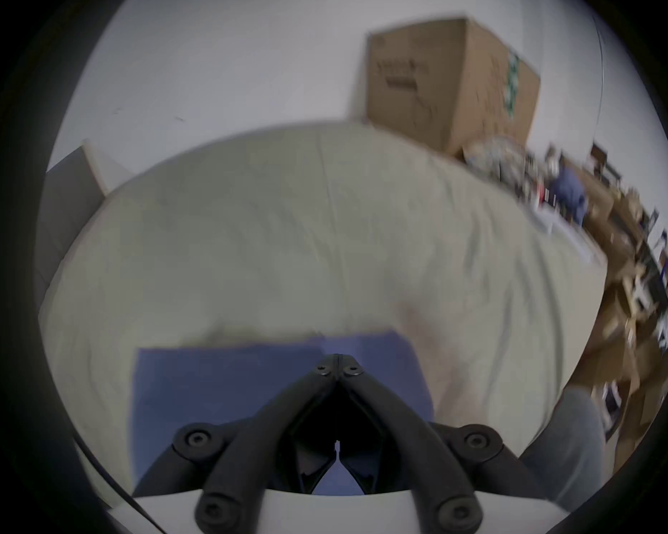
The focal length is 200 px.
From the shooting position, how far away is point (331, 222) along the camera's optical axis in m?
0.275

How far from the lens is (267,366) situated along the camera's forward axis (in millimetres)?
156

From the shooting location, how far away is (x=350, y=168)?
392mm

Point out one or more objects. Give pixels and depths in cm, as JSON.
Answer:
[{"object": "shirt", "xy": [217, 383], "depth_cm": 14.2}]

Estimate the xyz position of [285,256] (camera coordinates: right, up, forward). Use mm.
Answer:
(-57, 13, 234)

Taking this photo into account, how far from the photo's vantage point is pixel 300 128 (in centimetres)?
64.8

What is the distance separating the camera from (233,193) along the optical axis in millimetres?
330

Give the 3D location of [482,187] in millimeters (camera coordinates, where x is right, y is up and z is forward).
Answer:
(378, 205, 402)

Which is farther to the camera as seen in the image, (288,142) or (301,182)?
(288,142)

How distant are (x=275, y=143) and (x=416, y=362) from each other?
25.15 inches

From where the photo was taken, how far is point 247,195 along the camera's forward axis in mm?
321

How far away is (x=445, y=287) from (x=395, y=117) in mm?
810

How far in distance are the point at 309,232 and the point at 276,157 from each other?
0.307 meters

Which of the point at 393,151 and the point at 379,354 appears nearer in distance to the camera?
the point at 379,354

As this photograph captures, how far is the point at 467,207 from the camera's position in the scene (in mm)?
327

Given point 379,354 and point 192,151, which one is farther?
point 192,151

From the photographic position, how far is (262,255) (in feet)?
0.766

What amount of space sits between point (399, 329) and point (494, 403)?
0.424 ft
